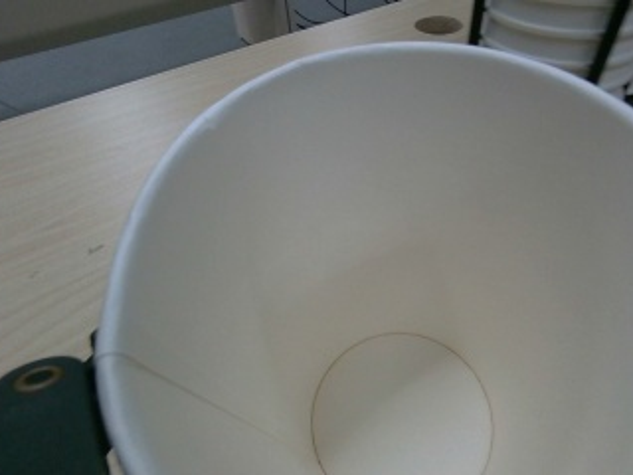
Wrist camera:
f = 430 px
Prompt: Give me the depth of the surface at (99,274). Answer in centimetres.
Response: approximately 23.9 cm

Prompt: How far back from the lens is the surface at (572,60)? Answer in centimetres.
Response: approximately 18.9 cm

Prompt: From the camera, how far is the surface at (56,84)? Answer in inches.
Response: approximately 63.6 in

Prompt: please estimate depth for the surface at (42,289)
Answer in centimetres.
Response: approximately 23.6 cm

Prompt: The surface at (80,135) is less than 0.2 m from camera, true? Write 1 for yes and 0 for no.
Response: 0

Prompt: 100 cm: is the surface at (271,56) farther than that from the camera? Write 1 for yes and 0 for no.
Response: 0

